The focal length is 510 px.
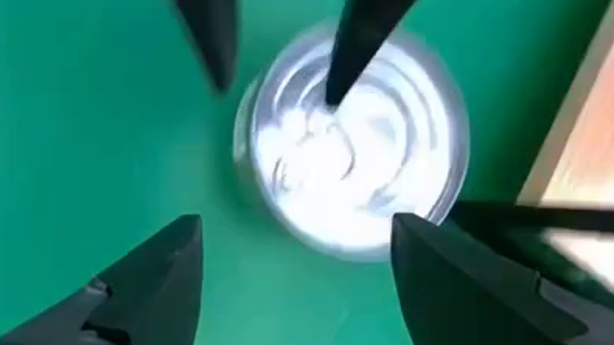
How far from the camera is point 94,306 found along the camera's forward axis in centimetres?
6.3

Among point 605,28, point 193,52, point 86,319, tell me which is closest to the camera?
point 86,319

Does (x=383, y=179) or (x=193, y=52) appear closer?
(x=383, y=179)

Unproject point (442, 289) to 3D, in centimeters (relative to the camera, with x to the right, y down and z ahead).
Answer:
(2.3, 2.0, 9.0)

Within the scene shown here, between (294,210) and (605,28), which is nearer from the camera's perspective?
(294,210)

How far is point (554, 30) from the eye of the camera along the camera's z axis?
0.260 metres

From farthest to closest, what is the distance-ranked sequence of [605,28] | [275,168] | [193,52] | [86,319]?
[605,28] > [193,52] > [275,168] > [86,319]

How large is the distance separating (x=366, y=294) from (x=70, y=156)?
0.427ft

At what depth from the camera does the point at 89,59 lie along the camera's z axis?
0.592 ft

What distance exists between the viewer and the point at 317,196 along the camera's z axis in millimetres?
167

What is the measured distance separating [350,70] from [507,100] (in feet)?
0.471

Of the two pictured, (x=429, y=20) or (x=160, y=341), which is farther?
(x=429, y=20)

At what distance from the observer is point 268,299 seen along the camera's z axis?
0.201 meters

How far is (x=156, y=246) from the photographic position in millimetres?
84

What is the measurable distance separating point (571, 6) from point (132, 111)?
0.730ft

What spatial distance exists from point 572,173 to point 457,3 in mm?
93

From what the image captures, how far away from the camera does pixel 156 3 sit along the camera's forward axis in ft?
0.625

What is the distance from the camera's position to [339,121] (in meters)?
0.167

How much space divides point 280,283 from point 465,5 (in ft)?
0.506

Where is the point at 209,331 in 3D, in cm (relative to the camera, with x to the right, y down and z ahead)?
(-3.8, 6.1, 19.2)

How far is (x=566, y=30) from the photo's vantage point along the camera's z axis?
0.863 ft

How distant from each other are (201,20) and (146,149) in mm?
82

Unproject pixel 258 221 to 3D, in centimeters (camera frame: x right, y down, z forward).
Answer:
(-2.0, 1.9, 20.1)
